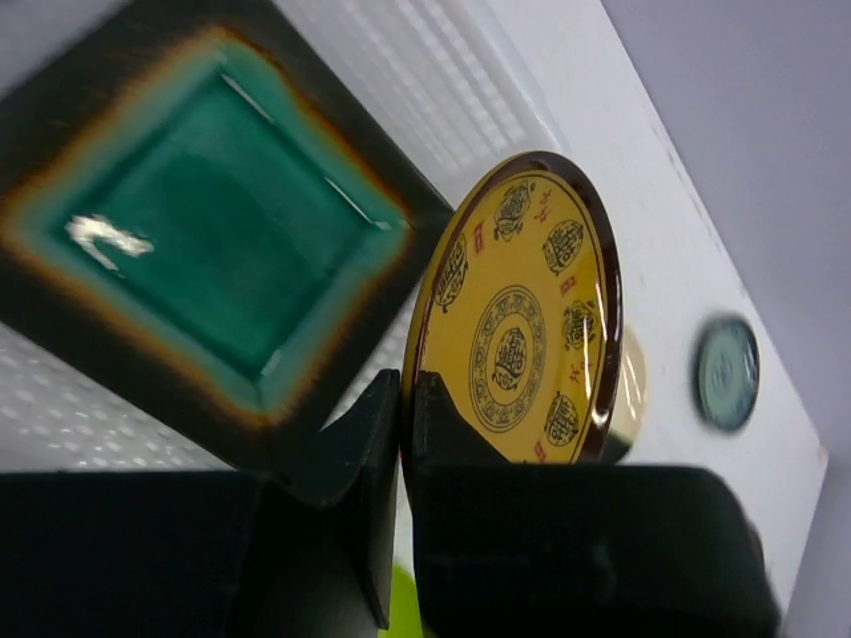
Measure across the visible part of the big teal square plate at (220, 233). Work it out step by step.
Real span ~ 19.8 cm
Opposite edges: (90, 374), (304, 44)
Span in pixels = sqrt((304 - 90)**2 + (374 - 44)**2) = 393 px
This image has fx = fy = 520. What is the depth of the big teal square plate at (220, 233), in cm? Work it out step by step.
Depth = focal length * real span / span in pixels = 520 * 19.8 / 393 = 26.2 cm
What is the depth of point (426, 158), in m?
0.349
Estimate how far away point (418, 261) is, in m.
0.324
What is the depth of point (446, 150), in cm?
33.9
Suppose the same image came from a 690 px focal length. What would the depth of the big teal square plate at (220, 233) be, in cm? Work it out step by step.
Depth = focal length * real span / span in pixels = 690 * 19.8 / 393 = 34.8 cm
